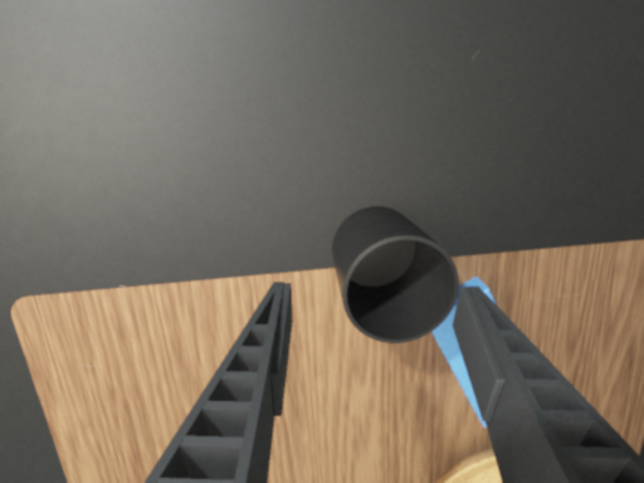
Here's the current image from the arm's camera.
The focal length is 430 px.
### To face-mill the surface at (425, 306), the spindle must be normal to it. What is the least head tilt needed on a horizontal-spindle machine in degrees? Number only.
2

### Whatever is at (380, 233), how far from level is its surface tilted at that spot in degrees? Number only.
89

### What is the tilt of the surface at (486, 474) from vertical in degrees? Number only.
90

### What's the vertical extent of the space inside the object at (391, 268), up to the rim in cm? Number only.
5

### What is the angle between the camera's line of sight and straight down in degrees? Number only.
20

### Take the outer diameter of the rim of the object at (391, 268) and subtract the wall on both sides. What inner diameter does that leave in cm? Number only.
5

